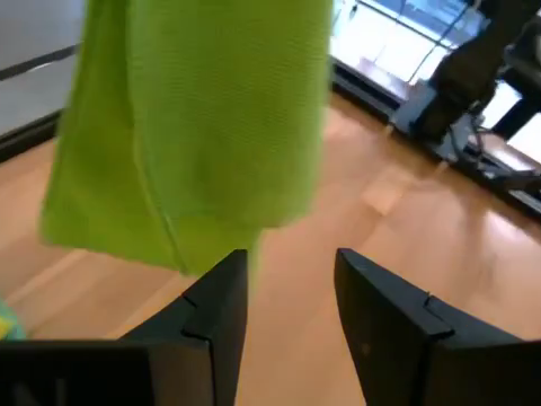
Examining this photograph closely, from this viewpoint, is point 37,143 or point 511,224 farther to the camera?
point 511,224

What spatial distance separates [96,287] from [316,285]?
0.771 feet

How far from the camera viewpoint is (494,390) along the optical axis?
0.042 metres

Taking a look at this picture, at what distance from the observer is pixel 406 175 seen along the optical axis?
1.928 ft

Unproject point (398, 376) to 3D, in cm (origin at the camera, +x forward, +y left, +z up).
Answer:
(6.3, -2.2, -3.0)

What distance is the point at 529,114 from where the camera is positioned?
83.6 centimetres

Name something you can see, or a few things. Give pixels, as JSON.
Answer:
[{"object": "towel", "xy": [195, 124]}]

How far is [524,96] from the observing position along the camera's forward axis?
833 mm

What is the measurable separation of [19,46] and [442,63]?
199.9 cm

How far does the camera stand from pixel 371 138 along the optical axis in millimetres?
626

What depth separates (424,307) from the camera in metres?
0.071

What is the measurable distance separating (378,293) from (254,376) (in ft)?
0.997

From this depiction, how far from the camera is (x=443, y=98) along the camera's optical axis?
23.28 inches

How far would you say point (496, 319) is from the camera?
1.509 feet

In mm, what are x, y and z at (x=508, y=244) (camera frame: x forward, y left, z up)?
(551, -352, -61)

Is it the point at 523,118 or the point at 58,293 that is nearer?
the point at 58,293

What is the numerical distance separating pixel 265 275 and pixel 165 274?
0.110 metres

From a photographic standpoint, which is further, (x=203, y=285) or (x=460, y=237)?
(x=460, y=237)
